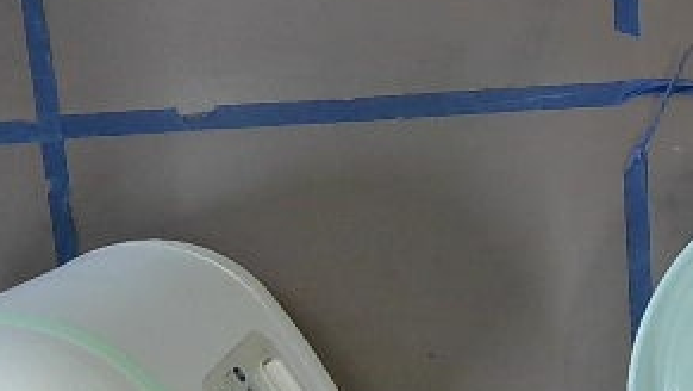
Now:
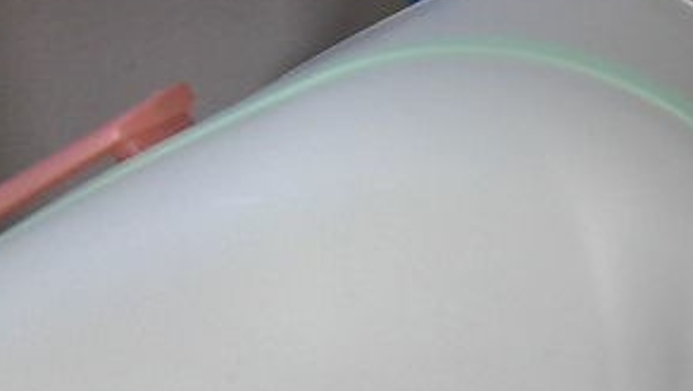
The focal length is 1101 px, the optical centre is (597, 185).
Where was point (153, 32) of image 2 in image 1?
out of view
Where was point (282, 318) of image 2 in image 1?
out of view
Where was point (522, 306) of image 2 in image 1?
out of view
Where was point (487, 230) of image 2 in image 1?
out of view
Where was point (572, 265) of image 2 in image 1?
out of view
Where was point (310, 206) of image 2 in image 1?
out of view
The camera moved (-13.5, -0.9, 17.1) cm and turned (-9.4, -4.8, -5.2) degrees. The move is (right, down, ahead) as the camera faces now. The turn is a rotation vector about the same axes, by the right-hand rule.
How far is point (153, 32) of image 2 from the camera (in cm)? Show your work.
Same point in image 1: out of view, so can't triangulate
Estimated depth ≈ 33.0 cm
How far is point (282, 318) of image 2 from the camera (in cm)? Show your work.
Same point in image 1: out of view, so can't triangulate
Estimated depth ≈ 14.8 cm
